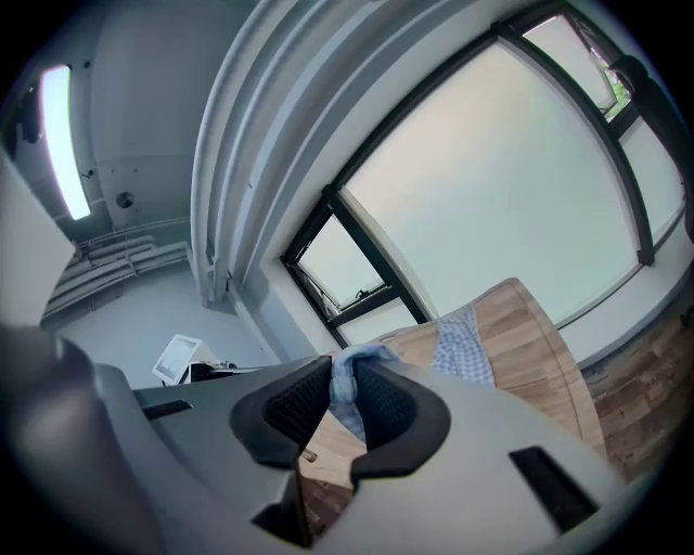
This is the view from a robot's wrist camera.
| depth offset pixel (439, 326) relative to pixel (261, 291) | -107 centimeters |
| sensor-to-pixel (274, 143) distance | 78 centimeters |
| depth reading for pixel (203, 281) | 141 centimeters |
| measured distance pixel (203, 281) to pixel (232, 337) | 83 centimeters |
